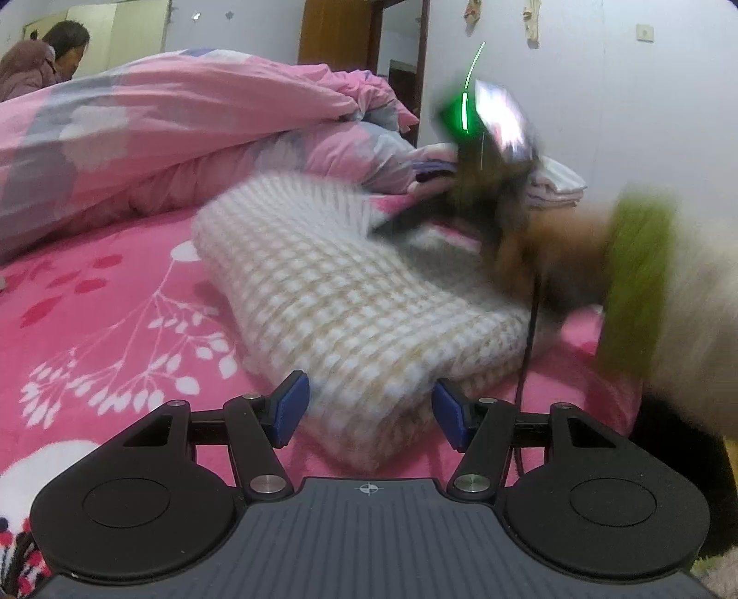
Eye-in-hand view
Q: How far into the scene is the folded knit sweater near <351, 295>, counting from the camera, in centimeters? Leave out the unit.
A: 18.9
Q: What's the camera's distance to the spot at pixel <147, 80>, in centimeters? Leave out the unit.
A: 39.6
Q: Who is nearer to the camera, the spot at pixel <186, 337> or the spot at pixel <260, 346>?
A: spot at pixel <260, 346>
